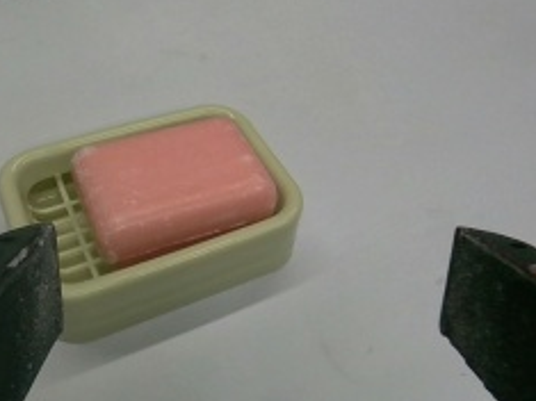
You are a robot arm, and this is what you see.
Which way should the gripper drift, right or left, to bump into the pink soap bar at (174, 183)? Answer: Left
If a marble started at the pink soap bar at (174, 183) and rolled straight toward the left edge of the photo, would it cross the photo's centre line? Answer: No
